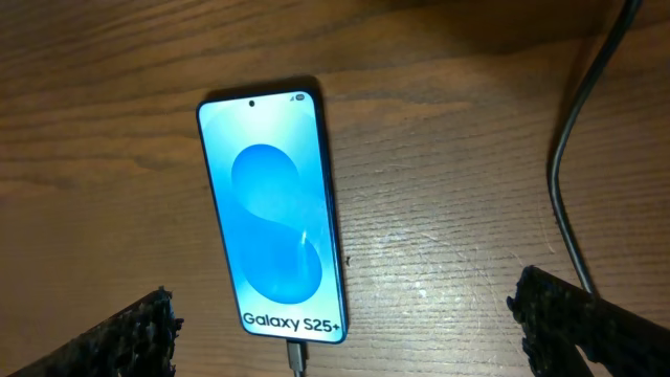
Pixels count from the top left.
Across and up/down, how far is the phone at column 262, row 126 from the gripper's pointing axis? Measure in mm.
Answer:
The sideways and vertical offset from the gripper's axis to the phone at column 262, row 126 is 38 mm to the left and 25 mm up.
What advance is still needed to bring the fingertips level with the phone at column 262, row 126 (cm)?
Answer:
To be level with the phone at column 262, row 126, the gripper must still advance 10.9 cm.
